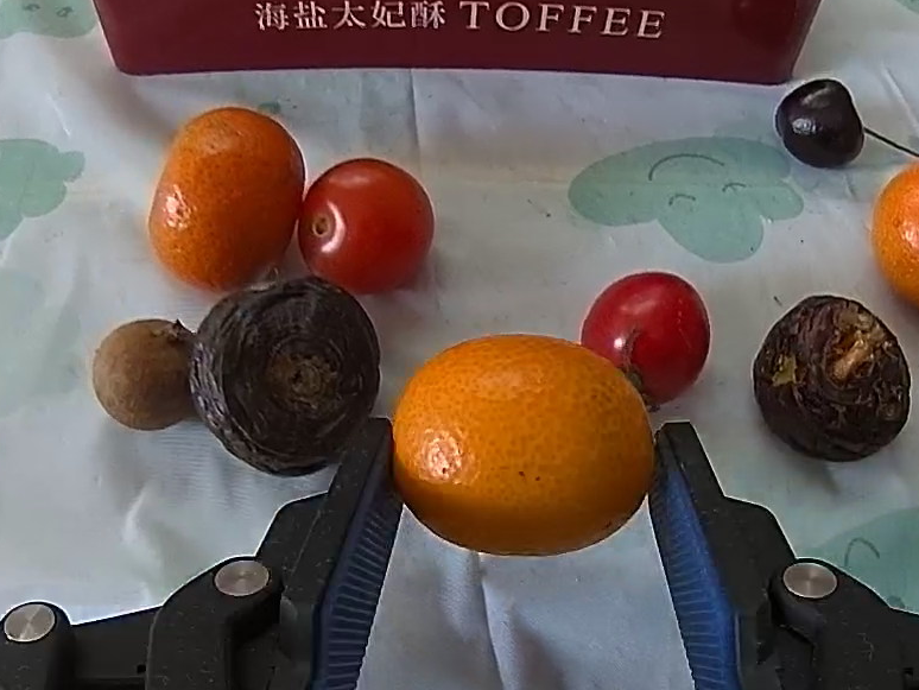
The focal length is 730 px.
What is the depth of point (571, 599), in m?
0.13
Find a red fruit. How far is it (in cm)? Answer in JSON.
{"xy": [647, 322], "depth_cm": 14.7}
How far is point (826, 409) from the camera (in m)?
0.14
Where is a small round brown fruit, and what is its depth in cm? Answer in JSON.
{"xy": [139, 369], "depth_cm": 13.2}
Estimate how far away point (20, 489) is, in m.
0.13
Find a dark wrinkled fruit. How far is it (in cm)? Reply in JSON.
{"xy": [284, 369], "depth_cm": 13.3}
